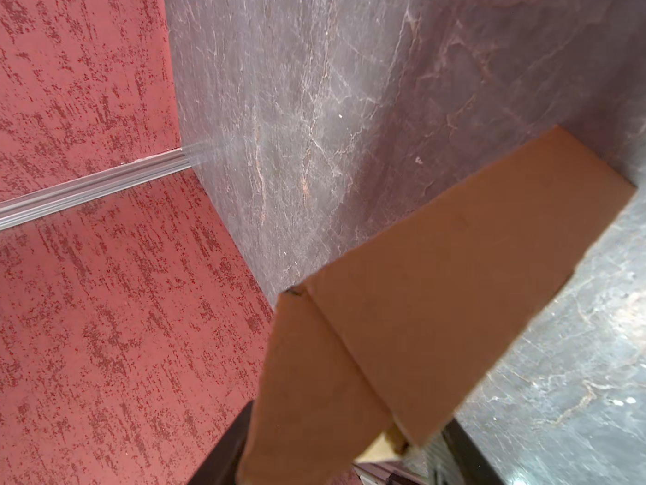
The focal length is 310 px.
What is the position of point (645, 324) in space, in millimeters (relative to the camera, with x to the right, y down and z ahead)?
(151, 36, 135)

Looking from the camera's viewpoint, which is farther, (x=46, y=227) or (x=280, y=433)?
(x=46, y=227)

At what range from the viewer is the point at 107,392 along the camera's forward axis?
60.5 centimetres

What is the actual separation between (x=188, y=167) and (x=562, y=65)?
81.6cm

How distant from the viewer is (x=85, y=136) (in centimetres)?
61.3

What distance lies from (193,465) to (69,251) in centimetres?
46.7

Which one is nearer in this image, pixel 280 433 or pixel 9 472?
pixel 280 433

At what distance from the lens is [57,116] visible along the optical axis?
21.58 inches

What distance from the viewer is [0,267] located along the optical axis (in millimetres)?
625

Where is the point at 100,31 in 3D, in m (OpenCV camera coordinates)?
(-0.324, -0.290, 0.472)

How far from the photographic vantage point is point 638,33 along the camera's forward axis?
0.102 metres

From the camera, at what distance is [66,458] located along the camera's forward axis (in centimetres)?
55.9

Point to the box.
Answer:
(456,279)

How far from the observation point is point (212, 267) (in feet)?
2.423

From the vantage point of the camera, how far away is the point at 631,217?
0.124m

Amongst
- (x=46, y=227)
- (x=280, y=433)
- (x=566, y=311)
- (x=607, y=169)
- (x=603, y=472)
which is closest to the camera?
(x=280, y=433)

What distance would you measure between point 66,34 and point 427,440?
0.627 m

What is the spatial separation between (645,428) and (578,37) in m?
0.186
